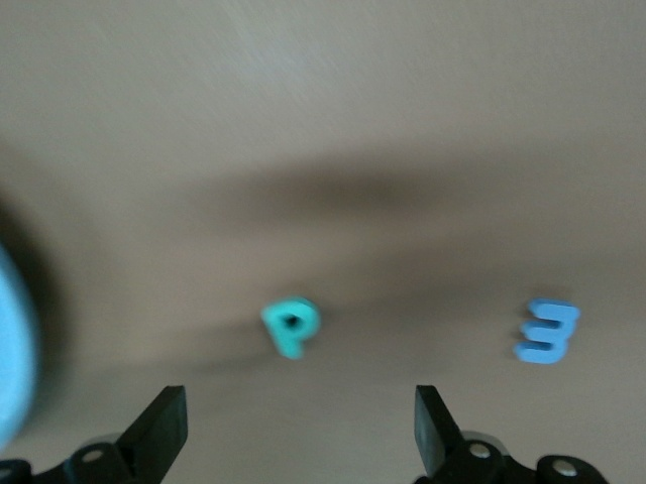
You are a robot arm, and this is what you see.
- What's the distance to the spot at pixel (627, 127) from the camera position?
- Roughly 186 mm
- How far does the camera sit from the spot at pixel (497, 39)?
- Roughly 174 mm
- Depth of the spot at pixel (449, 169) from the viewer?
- Roughly 191 mm
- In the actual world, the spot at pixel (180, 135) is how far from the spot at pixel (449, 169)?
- Roughly 130 mm
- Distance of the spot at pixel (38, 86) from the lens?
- Roughly 176 mm
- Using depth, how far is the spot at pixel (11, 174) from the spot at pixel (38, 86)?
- Roughly 45 mm
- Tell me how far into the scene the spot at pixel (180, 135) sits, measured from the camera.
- Roughly 183 mm
